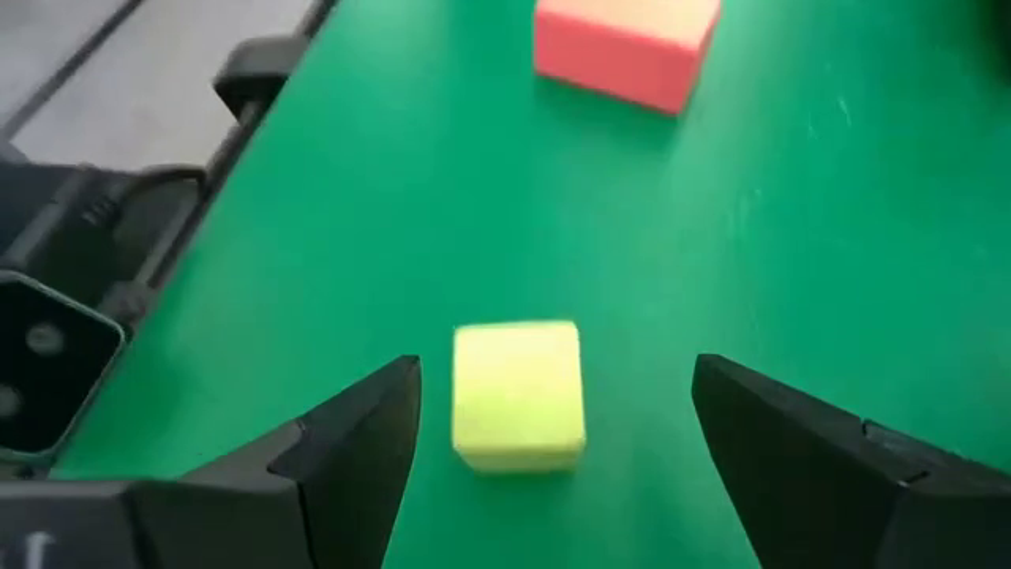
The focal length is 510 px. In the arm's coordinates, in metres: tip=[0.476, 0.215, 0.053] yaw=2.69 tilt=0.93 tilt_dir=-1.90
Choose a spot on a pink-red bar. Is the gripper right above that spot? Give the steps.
Pink-red bar: at (620, 46)
Spot straight below the gripper: (558, 390)
Offset right in the image ≈ 0.028 m
Offset up in the image ≈ 0.129 m
Image right, in the arm's axes = (cos(yaw), sin(yaw)) = (cos(2.69), sin(2.69)) = (-0.900, 0.436)
Image up, in the arm's axes = (-sin(yaw), cos(yaw)) = (-0.436, -0.900)
Move = offset right * image right + offset up * image up = 0.028 * (-0.900, 0.436) + 0.129 * (-0.436, -0.900) = (-0.081, -0.104) m
Goal = tip + move = (0.476, 0.215) + (-0.081, -0.104) = (0.395, 0.111) m
Length of the move = sqrt((-0.081)^2 + (-0.104)^2) = 0.132 m
Lined up (within 0.02 m)? 0.132 >= 0.02, so no
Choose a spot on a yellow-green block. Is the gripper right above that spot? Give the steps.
Yellow-green block: at (503, 364)
Spot straight below the gripper: (558, 390)
Offset right in the image ≈ -0.012 m
Offset up in the image ≈ 0.007 m
Image right, in the arm's axes = (cos(yaw), sin(yaw)) = (cos(2.69), sin(2.69)) = (-0.900, 0.436)
Image up, in the arm's axes = (-sin(yaw), cos(yaw)) = (-0.436, -0.900)
Move = offset right * image right + offset up * image up = -0.012 * (-0.900, 0.436) + 0.007 * (-0.436, -0.900) = (0.008, -0.012) m
Goal = tip + move = (0.476, 0.215) + (0.008, -0.012) = (0.484, 0.203) m
Length of the move = sqrt(0.008^2 + (-0.012)^2) = 0.014 m
Lined up (within 0.02 m)? 0.014 < 0.02, so yes
